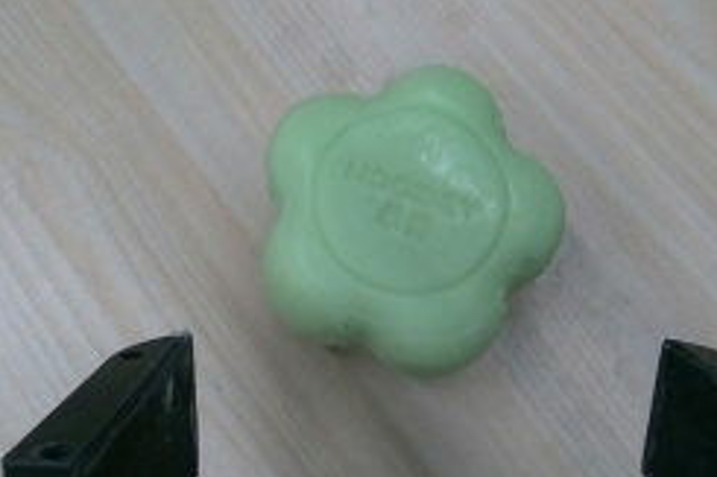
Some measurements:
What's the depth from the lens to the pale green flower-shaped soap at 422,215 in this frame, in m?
Its depth is about 0.126 m.

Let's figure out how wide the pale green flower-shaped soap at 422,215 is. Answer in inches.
That'd be about 2.3 in.

